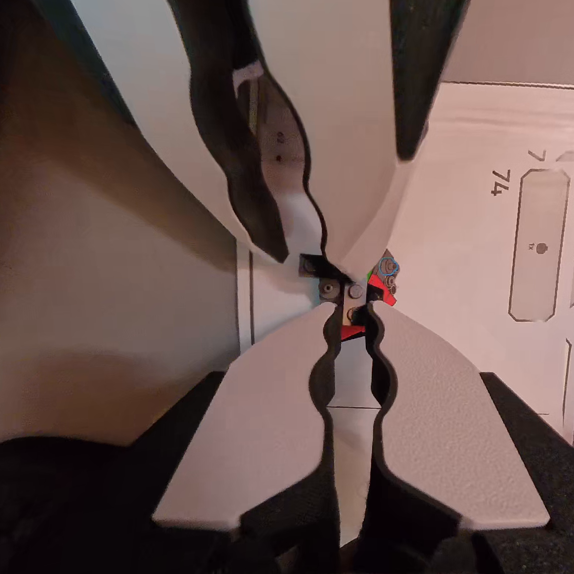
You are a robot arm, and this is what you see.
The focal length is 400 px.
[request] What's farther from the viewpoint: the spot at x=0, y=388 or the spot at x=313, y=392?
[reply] spot at x=0, y=388
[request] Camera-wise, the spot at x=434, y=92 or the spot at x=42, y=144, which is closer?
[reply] spot at x=434, y=92
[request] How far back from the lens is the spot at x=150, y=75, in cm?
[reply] 10.3
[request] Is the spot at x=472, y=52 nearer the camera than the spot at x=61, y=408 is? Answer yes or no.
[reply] yes
